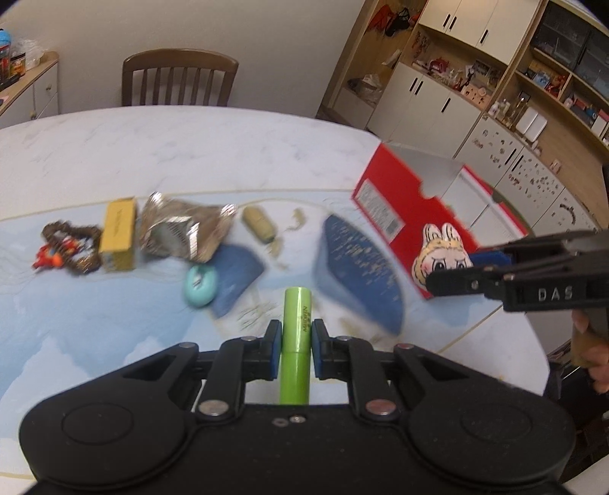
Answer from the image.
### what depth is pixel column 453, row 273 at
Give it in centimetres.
16.5 cm

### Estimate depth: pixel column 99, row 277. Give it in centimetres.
22.4 cm

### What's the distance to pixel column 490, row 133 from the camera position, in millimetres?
1571 mm

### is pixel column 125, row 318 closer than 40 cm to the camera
yep

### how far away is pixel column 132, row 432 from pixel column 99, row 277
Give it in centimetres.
23.8 cm

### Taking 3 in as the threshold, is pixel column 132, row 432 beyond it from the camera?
nope

